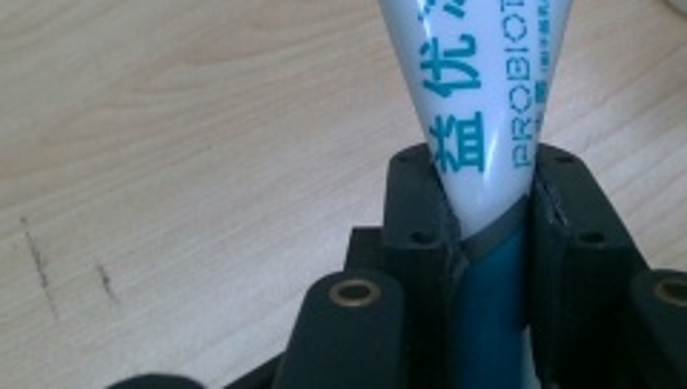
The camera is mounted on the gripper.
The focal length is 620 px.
distance camera the spot at pixel column 513, row 307
Give it in centimeters. No need to be exact.
Answer: 9 cm
At what distance from the camera does the spot at pixel column 193, row 350 appear (centimeters)? No need to be exact.
Answer: 23 cm
Estimate the distance that separates the tube at pixel column 462, row 32 and the spot at pixel column 241, row 330. Give it in centimeters. No need to be exact. Answer "none" if you can't see it.
Answer: 17 cm
